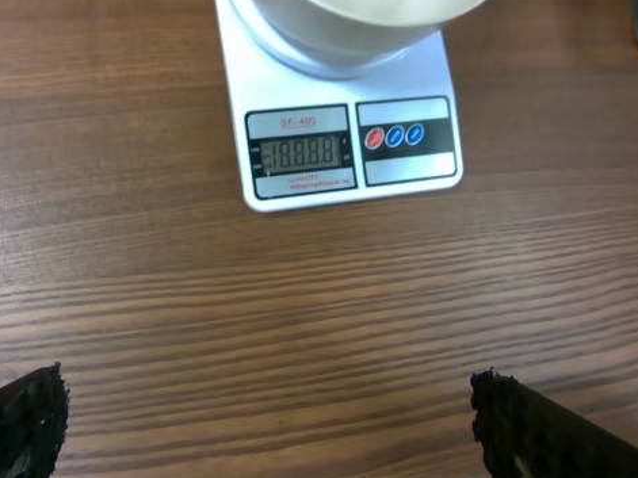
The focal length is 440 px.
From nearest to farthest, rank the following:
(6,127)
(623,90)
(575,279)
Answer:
(6,127), (575,279), (623,90)

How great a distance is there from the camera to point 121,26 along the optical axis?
277mm

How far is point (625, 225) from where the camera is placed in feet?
1.19

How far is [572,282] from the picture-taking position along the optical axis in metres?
0.34

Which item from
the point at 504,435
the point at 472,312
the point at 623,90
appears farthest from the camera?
the point at 623,90

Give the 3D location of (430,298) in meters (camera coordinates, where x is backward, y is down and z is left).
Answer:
(-0.313, 0.041, -0.076)

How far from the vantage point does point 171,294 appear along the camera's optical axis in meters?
0.27

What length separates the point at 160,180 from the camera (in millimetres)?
273

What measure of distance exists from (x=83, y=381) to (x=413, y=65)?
0.29 m

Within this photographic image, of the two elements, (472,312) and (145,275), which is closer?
(145,275)

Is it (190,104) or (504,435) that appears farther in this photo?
(190,104)

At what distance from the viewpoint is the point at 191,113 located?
283 millimetres

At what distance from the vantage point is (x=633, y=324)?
35.3 centimetres

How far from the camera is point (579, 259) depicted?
348 mm

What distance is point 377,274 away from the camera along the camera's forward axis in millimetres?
304

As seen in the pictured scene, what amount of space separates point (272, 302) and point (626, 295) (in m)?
0.27

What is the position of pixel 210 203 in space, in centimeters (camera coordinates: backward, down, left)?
(-28.0, -2.3, 7.1)

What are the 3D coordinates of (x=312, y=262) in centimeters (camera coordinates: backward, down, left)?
(-29.4, 1.5, 0.5)

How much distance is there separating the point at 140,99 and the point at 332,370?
0.710 feet

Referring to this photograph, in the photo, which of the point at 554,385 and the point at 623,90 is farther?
the point at 623,90

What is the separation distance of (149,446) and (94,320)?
0.272ft

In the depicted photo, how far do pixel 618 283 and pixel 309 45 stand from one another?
29.3cm

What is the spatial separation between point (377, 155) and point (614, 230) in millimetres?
207
